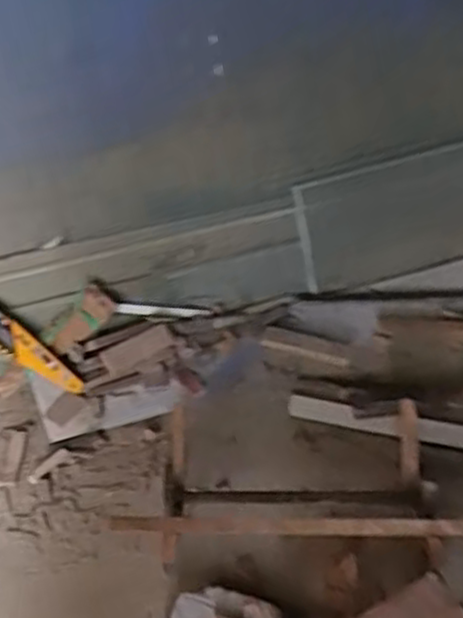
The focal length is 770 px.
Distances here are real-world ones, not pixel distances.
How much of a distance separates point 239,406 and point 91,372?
1.212 ft

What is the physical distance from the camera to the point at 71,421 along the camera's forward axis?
5.811ft

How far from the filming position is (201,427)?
1.804 meters

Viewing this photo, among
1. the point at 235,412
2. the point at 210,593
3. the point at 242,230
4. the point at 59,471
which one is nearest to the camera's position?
the point at 210,593

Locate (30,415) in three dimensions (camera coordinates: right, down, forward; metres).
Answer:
(-0.473, 0.249, 1.756)

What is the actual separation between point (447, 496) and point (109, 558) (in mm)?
758

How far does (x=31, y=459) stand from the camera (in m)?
1.681

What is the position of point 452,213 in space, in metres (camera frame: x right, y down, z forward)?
(0.573, -0.242, 2.143)

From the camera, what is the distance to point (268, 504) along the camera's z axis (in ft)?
5.052

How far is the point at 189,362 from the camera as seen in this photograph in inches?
75.03

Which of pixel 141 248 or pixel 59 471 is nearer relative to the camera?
pixel 59 471

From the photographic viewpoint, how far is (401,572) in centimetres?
158.6

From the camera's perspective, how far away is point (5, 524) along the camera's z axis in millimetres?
1551

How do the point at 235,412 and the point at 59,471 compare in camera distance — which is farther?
the point at 235,412

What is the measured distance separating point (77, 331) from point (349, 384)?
68.6cm

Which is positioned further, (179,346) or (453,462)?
(179,346)

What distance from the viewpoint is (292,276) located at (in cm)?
212.4

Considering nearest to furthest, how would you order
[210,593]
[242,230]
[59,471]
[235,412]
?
[210,593]
[59,471]
[235,412]
[242,230]

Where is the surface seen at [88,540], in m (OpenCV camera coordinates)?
(-0.300, 0.487, 1.553)

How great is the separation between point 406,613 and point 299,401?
2.240 ft

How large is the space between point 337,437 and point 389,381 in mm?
227

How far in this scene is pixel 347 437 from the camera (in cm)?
178.3

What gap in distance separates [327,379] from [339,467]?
0.254 meters
